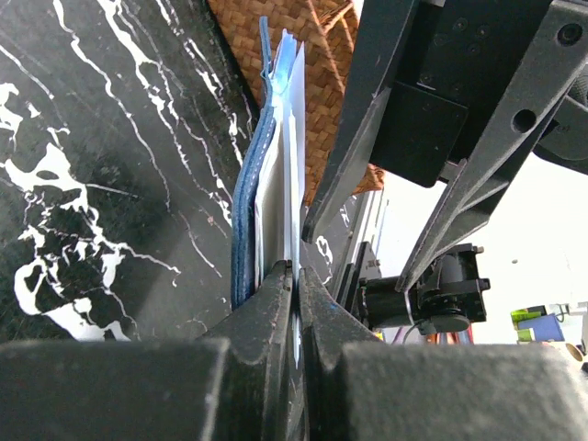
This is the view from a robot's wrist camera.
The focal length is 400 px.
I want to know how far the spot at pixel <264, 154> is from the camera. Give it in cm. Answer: 12.7 centimetres
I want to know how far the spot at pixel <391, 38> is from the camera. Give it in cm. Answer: 16.8 centimetres
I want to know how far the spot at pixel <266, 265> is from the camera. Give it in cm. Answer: 13.9 centimetres
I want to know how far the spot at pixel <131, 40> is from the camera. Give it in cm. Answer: 23.8 centimetres
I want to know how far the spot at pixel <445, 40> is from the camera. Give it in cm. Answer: 17.4 centimetres
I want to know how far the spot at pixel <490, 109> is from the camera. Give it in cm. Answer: 18.1 centimetres
